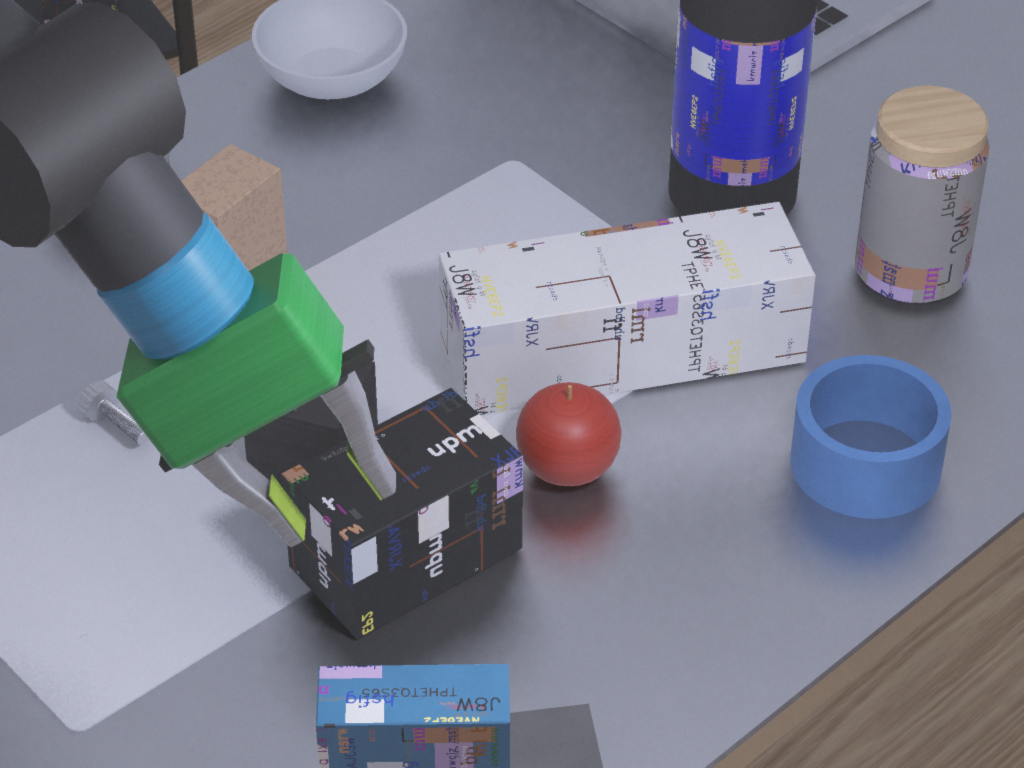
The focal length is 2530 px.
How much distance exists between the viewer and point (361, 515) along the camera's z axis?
139.7 cm

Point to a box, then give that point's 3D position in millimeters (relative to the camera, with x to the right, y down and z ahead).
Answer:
[414,527], at (-54, 80, 1407)

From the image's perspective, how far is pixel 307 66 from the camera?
182.7 cm

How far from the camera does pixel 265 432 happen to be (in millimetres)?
1494

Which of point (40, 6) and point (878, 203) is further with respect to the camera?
point (40, 6)

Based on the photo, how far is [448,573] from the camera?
145.3cm

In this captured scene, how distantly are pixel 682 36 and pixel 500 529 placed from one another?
36.8cm

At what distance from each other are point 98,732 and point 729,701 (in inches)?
13.72

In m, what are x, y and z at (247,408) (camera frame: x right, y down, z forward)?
(-0.118, 0.011, 1.127)

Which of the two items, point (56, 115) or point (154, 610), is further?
point (154, 610)

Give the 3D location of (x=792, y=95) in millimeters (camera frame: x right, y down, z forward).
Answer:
(181, -187, 1636)

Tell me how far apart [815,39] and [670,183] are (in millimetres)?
201

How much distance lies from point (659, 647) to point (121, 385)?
1.405 feet

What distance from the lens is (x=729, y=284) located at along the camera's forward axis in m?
1.54

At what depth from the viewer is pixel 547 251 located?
1.57 metres

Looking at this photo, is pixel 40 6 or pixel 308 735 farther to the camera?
pixel 40 6

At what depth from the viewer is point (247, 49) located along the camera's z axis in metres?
1.85

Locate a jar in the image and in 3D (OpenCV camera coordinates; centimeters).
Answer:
(922, 194), at (25.6, -11.8, 157.9)

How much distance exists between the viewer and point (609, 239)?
1.58 m
